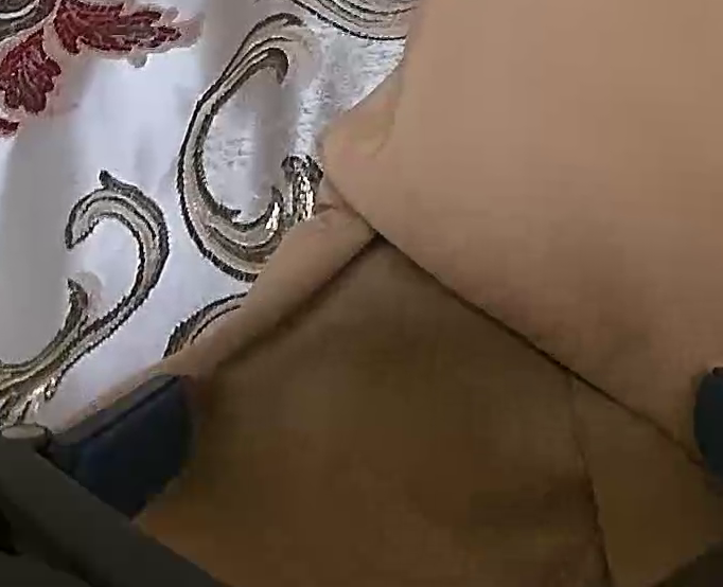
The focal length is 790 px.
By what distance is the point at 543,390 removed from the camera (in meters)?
0.15

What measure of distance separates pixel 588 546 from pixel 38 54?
0.682 feet

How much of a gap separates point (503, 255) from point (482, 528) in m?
0.06

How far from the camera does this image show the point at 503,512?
0.14m

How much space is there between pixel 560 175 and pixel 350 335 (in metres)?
0.06

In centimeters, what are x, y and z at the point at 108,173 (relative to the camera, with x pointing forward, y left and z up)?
(21.0, 7.0, 3.2)

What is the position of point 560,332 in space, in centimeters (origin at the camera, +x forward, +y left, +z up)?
(15.3, -3.9, -0.8)

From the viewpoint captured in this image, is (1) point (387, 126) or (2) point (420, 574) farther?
(1) point (387, 126)

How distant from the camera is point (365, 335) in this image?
0.541 feet

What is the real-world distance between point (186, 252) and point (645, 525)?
0.420 feet

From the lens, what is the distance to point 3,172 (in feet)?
0.69

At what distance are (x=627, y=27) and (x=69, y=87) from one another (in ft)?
0.53

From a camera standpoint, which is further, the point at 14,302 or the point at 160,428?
the point at 14,302

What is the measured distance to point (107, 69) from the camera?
0.23 m

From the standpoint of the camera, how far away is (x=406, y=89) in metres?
0.18

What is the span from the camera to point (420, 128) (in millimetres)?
178

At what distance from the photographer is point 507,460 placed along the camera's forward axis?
146 mm

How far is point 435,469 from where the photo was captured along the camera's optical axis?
148 mm

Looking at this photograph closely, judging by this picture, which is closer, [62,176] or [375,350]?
[375,350]

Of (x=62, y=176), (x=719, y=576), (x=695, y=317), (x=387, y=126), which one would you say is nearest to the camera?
(x=719, y=576)

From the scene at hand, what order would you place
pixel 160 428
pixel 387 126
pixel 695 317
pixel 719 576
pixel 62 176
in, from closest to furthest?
pixel 719 576
pixel 160 428
pixel 695 317
pixel 387 126
pixel 62 176

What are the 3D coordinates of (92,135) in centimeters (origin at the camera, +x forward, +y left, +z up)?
(21.6, 7.8, 4.3)

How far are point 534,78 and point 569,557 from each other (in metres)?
0.11
